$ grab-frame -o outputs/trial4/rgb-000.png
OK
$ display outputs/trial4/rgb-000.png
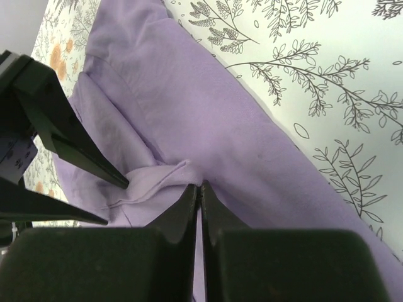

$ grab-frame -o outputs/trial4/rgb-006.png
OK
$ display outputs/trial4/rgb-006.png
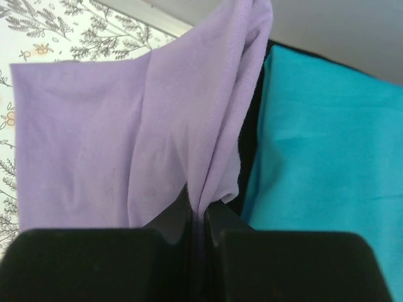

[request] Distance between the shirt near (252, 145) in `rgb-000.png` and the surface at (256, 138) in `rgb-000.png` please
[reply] around 0.004 m
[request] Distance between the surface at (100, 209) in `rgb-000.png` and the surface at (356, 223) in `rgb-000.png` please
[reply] around 0.204 m
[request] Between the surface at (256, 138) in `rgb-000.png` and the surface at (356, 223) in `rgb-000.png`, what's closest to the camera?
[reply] the surface at (356, 223) in `rgb-000.png`
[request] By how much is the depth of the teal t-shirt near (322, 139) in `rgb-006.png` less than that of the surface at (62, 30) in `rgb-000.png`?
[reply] 0.190 m
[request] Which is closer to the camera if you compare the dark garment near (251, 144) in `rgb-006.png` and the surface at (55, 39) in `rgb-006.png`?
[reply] the dark garment near (251, 144) in `rgb-006.png`
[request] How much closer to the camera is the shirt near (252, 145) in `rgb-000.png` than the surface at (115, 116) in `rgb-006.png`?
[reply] 0.085 m
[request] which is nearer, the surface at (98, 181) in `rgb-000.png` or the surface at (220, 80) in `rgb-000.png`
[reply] the surface at (220, 80) in `rgb-000.png`
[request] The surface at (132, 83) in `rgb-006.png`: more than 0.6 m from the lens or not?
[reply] no
